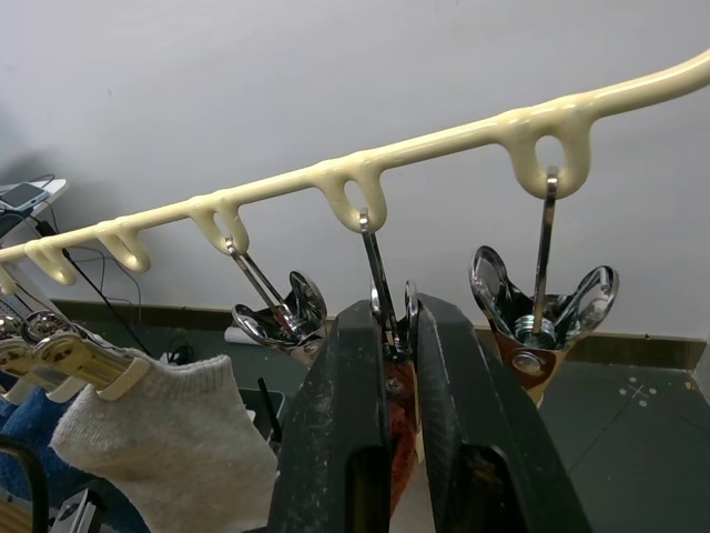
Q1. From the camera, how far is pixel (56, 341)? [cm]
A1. 14.2 centimetres

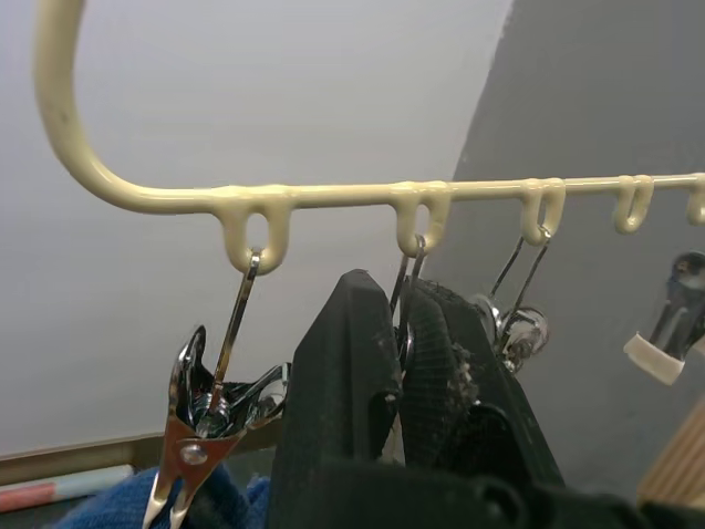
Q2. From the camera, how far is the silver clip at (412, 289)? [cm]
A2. 9.5 centimetres

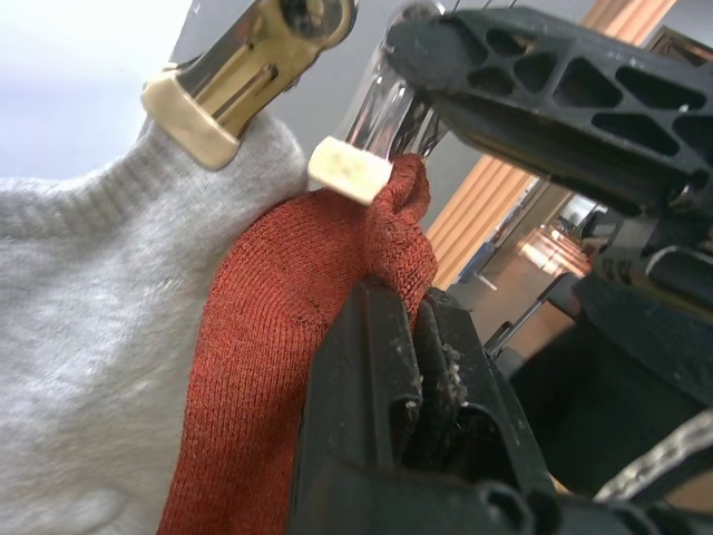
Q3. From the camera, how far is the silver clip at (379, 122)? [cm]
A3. 10.0 centimetres

